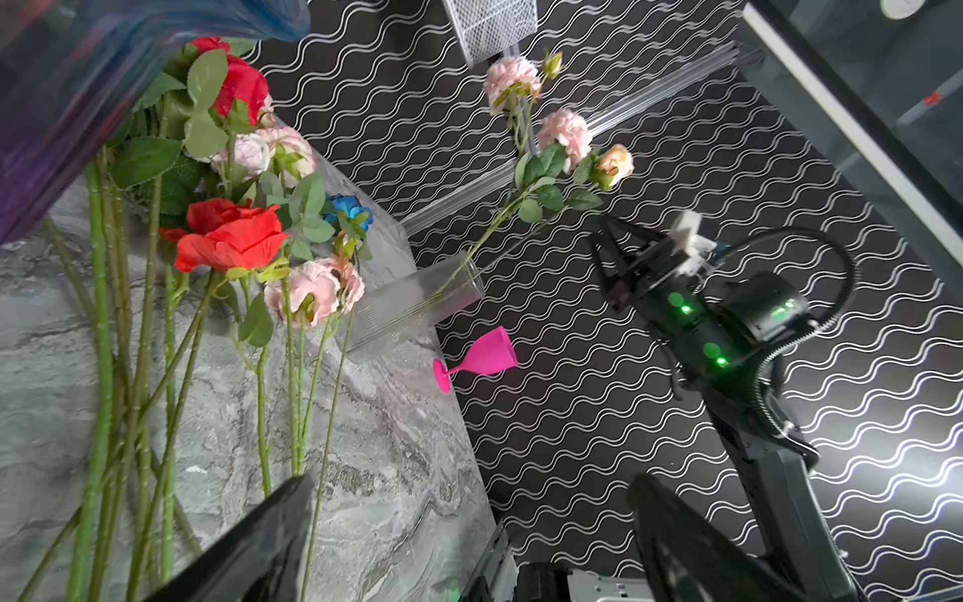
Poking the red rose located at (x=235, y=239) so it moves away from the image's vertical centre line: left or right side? right
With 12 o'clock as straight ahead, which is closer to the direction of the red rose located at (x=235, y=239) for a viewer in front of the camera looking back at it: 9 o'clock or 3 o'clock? 3 o'clock
